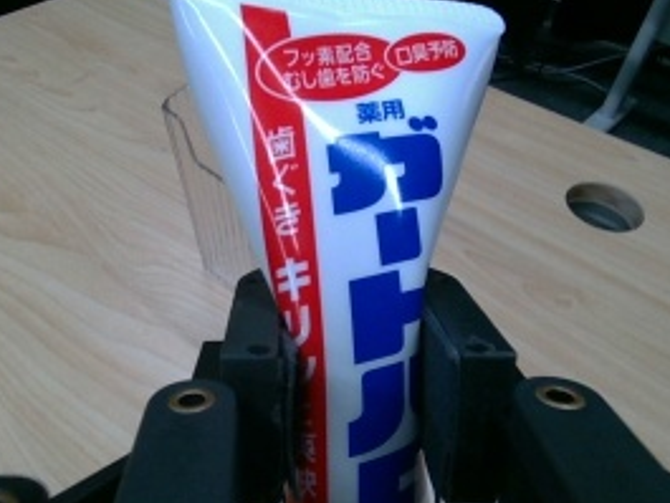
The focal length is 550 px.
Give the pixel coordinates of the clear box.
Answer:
(201, 183)

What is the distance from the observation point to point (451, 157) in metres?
0.083

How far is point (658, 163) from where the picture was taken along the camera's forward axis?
0.412 meters

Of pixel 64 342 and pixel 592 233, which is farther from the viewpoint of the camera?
pixel 592 233

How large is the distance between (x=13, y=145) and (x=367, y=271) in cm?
38.8

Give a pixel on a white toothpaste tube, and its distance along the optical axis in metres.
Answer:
[347,221], 0.079 metres

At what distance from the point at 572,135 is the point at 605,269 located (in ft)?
0.453

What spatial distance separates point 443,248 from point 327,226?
0.873 ft

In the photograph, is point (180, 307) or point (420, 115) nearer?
point (420, 115)

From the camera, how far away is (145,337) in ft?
0.914

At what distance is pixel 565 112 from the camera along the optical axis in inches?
63.87

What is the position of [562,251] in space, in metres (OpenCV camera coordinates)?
(0.137, 0.000, 0.342)

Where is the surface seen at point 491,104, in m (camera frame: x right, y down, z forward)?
(0.124, -0.117, 0.451)

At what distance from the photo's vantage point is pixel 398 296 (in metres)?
0.082

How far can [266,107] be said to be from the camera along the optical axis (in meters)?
0.078

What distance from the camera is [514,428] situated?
0.225 feet

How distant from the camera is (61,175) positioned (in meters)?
0.361

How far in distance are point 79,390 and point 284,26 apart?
23.5cm

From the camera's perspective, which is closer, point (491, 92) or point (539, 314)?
point (539, 314)
